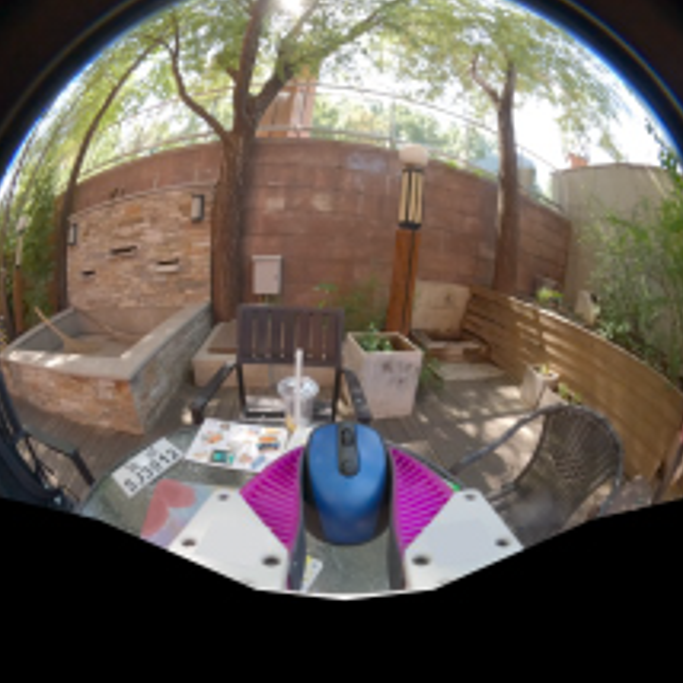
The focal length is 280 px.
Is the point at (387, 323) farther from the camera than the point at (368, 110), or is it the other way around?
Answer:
point at (368, 110)
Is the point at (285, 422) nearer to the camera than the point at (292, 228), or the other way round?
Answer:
point at (285, 422)
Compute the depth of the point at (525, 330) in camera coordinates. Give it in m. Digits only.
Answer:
2.46
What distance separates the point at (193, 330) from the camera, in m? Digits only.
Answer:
2.41
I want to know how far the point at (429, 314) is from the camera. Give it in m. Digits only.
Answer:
3.48
